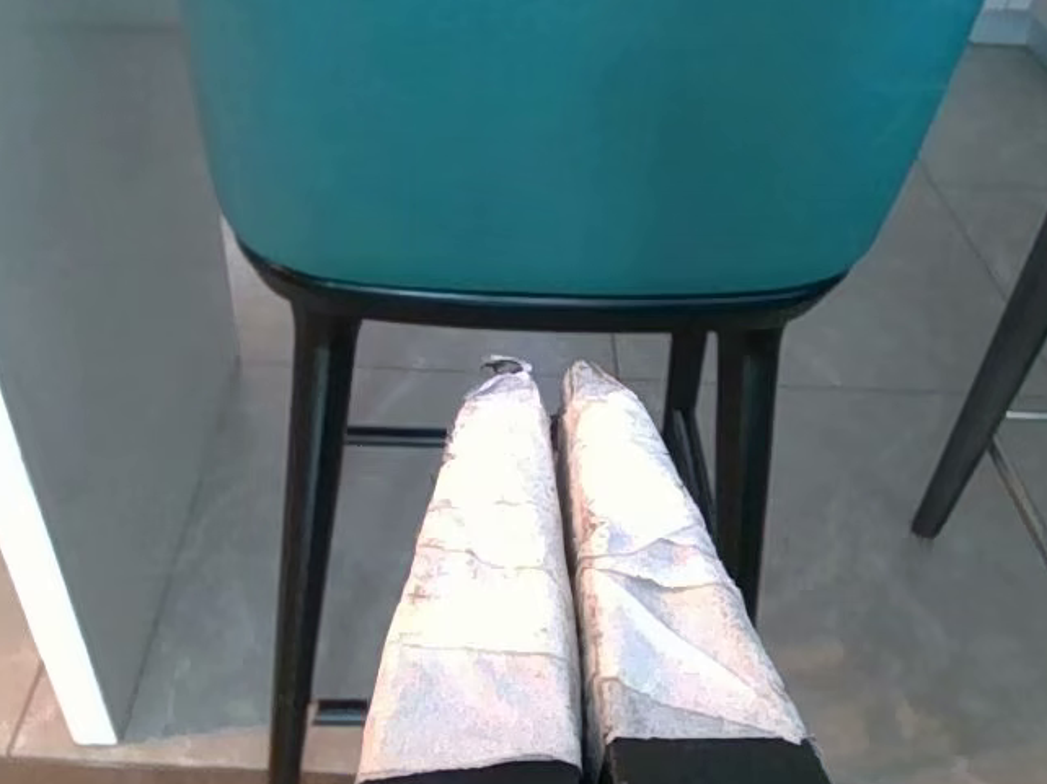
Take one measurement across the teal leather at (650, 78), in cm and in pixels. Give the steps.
Real size ≈ 36.5 cm
Endpoints: (196, 78), (948, 78)
Size in the image = 948 − 196 = 752 px
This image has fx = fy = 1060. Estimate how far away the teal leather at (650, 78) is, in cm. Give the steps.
Depth = focal length × real size / size in the image = 1060 × 36.5 / 752 = 51.4 cm
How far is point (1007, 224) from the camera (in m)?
1.808
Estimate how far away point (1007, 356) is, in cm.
106.7
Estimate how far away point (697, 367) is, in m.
1.068
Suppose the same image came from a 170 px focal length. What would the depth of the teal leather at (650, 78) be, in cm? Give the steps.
Depth = focal length × real size / size in the image = 170 × 36.5 / 752 = 8.3 cm
